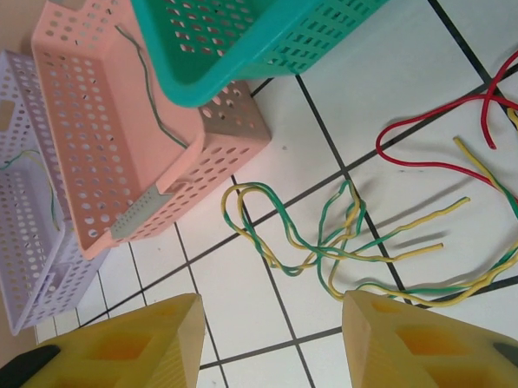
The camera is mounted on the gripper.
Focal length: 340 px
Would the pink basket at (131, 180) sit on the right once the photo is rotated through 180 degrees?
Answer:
yes
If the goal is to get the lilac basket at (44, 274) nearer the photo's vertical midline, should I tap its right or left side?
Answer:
left
